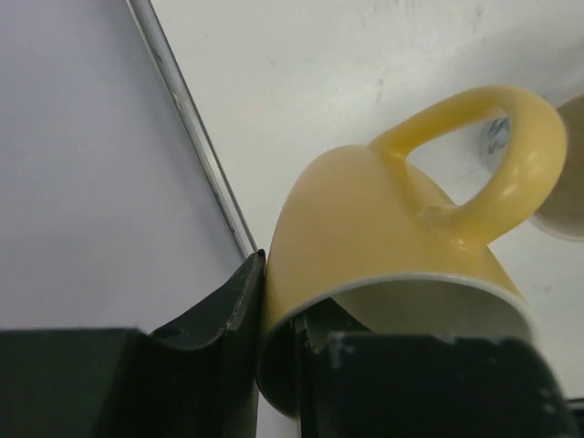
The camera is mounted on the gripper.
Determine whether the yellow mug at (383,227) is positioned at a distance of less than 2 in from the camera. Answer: No
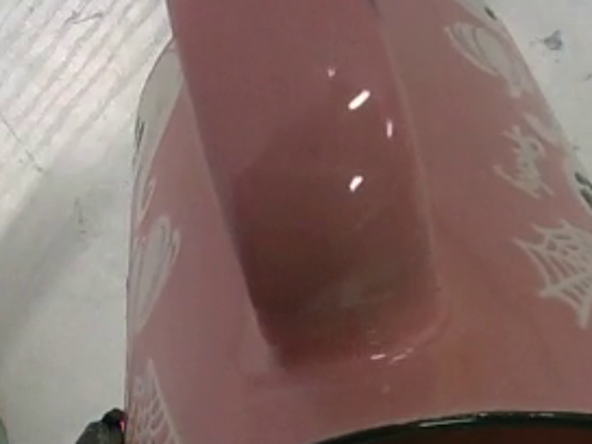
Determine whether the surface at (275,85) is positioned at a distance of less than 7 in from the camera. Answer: Yes
